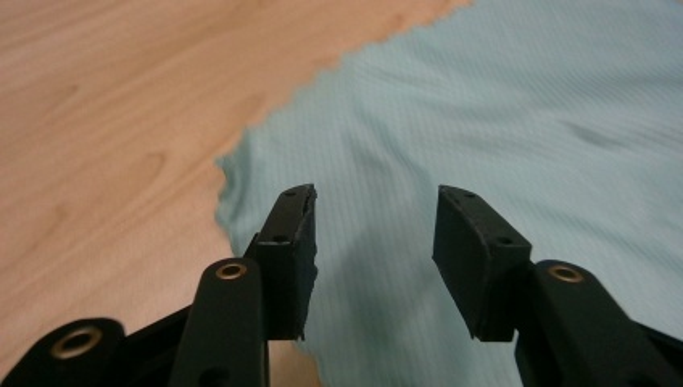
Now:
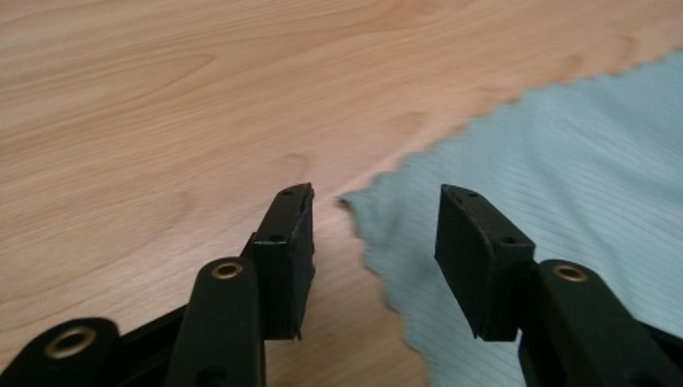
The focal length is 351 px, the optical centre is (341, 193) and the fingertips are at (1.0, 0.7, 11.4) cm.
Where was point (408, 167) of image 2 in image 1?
[248, 141]
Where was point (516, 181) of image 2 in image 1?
[346, 132]
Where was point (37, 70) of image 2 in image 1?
out of view
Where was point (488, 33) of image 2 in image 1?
[319, 13]
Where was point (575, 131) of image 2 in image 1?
[392, 77]
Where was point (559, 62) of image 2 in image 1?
[383, 23]
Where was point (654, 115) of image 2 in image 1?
[463, 49]
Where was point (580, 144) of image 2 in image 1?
[396, 86]
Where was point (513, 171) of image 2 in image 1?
[341, 124]
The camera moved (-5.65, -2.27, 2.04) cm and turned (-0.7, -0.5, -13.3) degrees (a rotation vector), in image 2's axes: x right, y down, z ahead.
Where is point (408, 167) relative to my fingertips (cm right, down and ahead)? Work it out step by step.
In image 1: (248, 141)
Lens distortion: small
Without the rotation = (248, 141) rotated by (0.7, 0.5, 13.3) degrees = (266, 117)
Shift in x = 266 − 408 = -142 px
Pixels from centre = 266 − 341 = -75 px
Depth = (focal length × move right − pixels from centre × move ahead) ÷ shift = (351 × (-5.65) − (-75) × 2.04) ÷ (-142) = (-1983.15 − (-153)) ÷ (-142) = -1830.15 ÷ (-142) = 12.9 cm
Right of the camera = (x − centre x) × depth ÷ focal length = (408 − 341) × 12.9 ÷ 351 = 2.5 cm
Down from the camera = (y − centre y) × depth ÷ focal length = (167 − 193) × 12.9 ÷ 351 = -1.0 cm
Offset = (right, down, depth) − fingertips = (2.5, -1.0, 12.9) − (1.0, 0.7, 11.4) = (1.5, -1.7, 1.5) cm
Is that point where the fingertips would close? no
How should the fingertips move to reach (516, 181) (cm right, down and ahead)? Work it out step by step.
In image 1: (346, 132)
Lens distortion: small
Without the rotation = (346, 132) rotated by (0.7, 0.5, 13.3) degrees = (363, 131)
Shift in x = 363 − 516 = -153 px
Pixels from centre = 363 − 341 = 22 px
Depth = (focal length × move right − pixels from centre × move ahead) ÷ shift = (351 × (-5.65) − 22 × 2.04) ÷ (-153) = (-1983.15 − 44.88) ÷ (-153) = -2028.03 ÷ (-153) = 13.3 cm
Right of the camera = (x − centre x) × depth ÷ focal length = (516 − 341) × 13.3 ÷ 351 = 6.6 cm
Down from the camera = (y − centre y) × depth ÷ focal length = (181 − 193) × 13.3 ÷ 351 = -0.5 cm
Offset = (right, down, depth) − fingertips = (6.6, -0.5, 13.3) − (1.0, 0.7, 11.4) = (5.6, -1.2, 1.9) cm
Is that point where the fingertips would close? no
